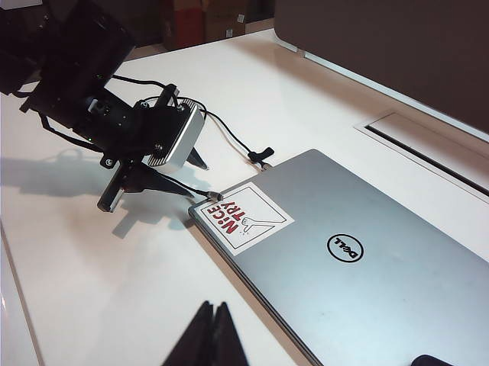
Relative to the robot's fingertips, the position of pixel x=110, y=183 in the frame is higher.
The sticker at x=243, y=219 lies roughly 32.9 centimetres from the fingertips.
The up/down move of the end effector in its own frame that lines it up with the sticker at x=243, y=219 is 17.9 centimetres down.
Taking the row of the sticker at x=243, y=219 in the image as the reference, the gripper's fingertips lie below it.
